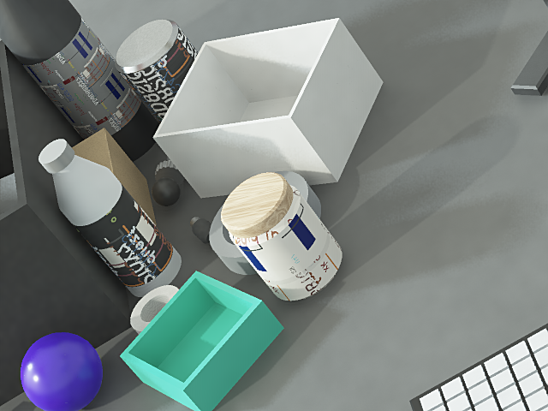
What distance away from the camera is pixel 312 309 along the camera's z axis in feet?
5.504

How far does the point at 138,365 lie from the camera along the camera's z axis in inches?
66.49

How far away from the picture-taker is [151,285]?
1810 millimetres

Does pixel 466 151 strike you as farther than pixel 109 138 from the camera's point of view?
No

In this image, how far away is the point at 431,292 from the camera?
161.0 centimetres

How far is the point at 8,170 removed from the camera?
6.648 feet

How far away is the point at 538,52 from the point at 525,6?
3.74 inches

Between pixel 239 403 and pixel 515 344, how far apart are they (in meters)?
0.266

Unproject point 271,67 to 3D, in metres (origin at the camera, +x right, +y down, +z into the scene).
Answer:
(-0.003, -0.134, 1.896)

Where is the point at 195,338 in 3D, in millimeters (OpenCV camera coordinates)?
(-69, 118, 1731)

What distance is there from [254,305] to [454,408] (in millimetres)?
248

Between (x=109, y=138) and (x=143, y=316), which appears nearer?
(x=143, y=316)

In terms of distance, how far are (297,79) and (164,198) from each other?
0.173 metres

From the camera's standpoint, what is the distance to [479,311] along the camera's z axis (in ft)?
5.128

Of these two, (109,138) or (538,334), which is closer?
(538,334)

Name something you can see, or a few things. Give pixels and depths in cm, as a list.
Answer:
- tray (202, 342): 172.1 cm
- ball (165, 192): 188.5 cm

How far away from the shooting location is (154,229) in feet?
5.917

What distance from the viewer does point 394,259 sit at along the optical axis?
1.666 metres
